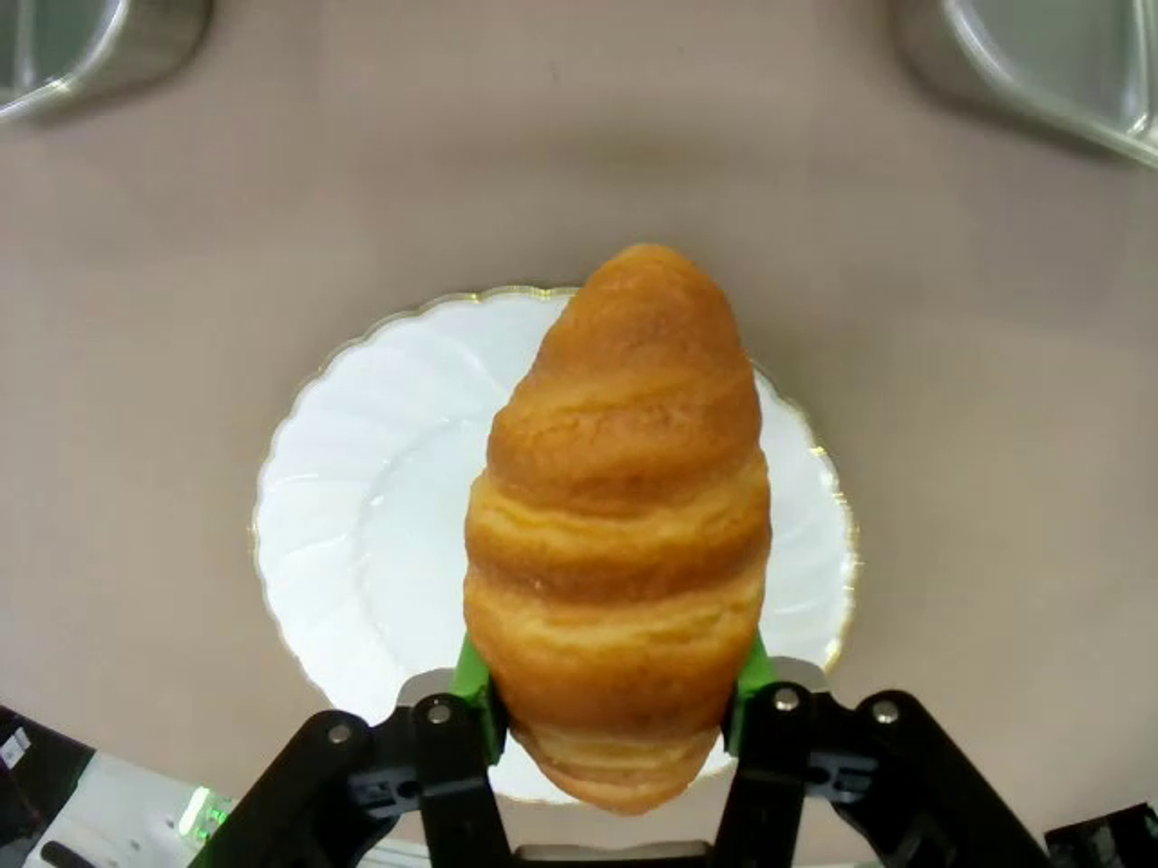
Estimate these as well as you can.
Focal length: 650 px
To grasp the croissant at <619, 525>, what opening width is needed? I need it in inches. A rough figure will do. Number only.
2
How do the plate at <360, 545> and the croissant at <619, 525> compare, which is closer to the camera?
croissant
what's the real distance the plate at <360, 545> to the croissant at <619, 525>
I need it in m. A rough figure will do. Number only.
0.15
